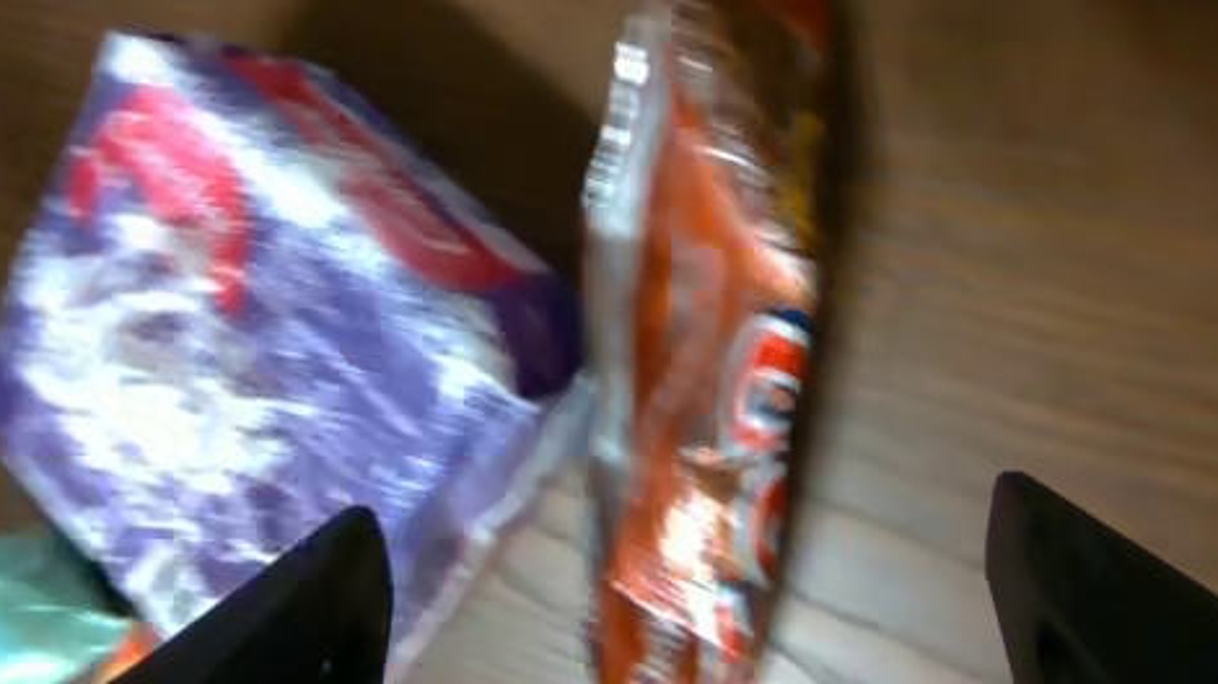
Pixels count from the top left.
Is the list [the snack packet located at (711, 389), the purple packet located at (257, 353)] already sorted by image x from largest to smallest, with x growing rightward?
yes

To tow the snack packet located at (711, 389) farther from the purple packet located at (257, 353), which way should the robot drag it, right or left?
right

